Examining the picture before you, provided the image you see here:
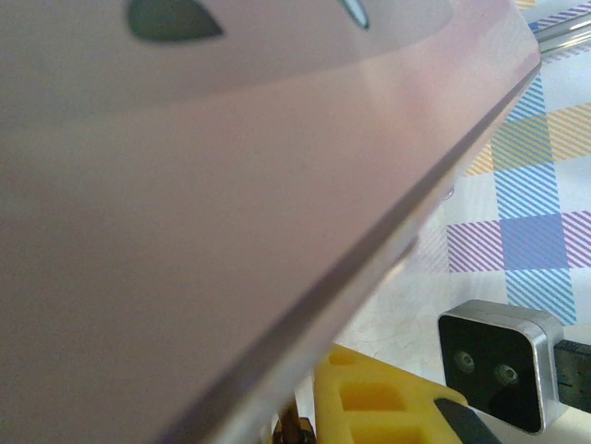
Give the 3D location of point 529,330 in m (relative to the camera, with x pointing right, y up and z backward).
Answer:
(0.090, -0.040, -0.135)

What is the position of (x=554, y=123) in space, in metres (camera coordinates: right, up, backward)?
(0.444, 0.167, -0.603)

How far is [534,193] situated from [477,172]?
0.322 ft

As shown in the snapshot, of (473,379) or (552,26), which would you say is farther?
(552,26)

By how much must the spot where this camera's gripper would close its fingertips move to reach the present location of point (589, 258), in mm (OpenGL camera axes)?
(455, -19, -453)

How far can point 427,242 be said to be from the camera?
516 mm

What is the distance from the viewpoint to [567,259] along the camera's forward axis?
0.562m

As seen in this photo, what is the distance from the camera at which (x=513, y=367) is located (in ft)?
0.462

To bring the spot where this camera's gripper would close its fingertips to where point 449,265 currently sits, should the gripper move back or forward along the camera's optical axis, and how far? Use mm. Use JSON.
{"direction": "forward", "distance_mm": 512}

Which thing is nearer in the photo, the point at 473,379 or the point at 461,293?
the point at 473,379

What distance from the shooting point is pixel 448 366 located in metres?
0.165

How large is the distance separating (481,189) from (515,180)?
0.055m

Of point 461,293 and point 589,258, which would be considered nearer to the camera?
point 589,258

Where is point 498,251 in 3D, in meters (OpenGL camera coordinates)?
(0.358, -0.048, -0.620)

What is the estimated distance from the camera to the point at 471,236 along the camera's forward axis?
65.0 cm

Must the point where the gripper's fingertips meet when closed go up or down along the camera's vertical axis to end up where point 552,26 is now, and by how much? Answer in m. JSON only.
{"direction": "up", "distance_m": 0.362}

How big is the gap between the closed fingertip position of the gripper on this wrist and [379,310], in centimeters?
28.4

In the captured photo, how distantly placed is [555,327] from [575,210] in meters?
0.555

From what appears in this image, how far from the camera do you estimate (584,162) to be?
0.571 meters

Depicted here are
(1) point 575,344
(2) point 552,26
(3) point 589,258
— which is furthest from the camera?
(2) point 552,26

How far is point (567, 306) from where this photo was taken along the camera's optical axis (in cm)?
55.2

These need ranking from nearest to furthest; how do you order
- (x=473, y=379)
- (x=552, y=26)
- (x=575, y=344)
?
1. (x=575, y=344)
2. (x=473, y=379)
3. (x=552, y=26)

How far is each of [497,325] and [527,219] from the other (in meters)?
0.559

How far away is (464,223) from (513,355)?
0.573 metres

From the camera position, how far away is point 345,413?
60mm

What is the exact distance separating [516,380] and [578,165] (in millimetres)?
593

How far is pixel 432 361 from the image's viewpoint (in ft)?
1.565
